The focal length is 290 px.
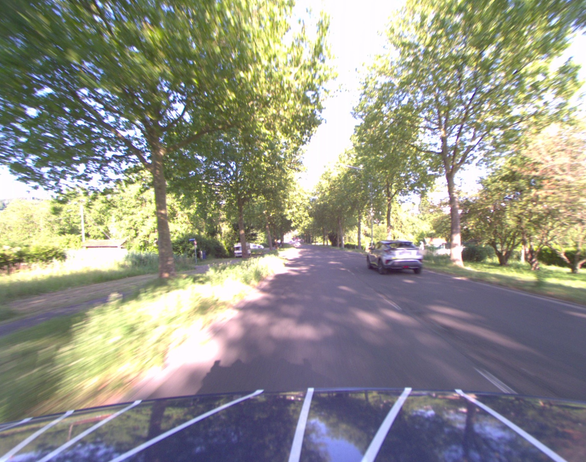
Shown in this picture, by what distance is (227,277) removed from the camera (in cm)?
1067

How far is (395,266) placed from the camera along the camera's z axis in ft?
35.0

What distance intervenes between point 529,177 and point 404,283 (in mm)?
16413

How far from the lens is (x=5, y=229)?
58432 mm

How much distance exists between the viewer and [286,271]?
16270 mm

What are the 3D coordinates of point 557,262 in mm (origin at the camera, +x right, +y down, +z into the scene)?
(24892, 2959, 25269)

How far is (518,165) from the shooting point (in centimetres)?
1925

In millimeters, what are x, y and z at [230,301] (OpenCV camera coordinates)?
(-1640, 1884, 7708)

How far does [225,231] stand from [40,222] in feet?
124

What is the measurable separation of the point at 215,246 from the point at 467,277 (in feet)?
132

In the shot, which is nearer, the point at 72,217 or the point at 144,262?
the point at 144,262

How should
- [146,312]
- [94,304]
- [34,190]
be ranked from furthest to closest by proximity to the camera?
[94,304] → [34,190] → [146,312]

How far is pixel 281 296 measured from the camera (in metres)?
8.85

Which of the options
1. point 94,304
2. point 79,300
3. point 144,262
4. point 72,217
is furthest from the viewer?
point 72,217

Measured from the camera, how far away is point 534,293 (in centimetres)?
716

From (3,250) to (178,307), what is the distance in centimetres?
2405

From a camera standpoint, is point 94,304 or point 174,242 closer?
point 94,304

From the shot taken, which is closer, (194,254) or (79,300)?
(79,300)

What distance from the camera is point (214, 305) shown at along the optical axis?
713 cm

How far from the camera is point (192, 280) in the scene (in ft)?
38.0

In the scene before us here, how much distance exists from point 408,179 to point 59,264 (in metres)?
32.5

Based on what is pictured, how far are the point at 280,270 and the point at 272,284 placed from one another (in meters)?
5.64

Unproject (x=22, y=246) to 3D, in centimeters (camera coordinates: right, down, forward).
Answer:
(-2102, 129, 2394)
